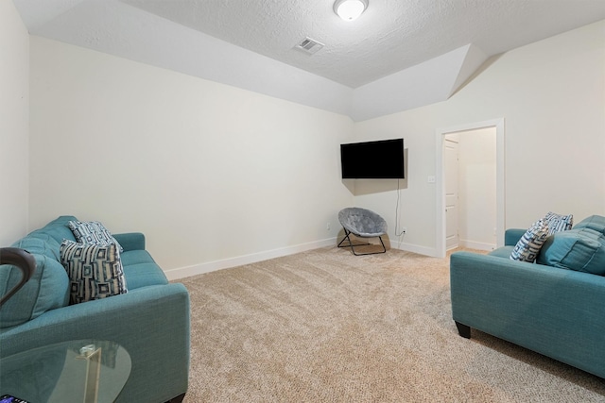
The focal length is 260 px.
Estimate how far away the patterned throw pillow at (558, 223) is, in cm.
237.7
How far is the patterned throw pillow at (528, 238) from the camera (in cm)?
172.8
